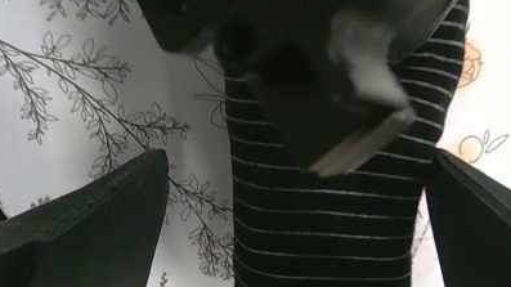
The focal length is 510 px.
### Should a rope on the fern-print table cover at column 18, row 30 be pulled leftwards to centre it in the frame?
No

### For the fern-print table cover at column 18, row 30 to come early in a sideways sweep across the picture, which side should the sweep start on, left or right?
Left

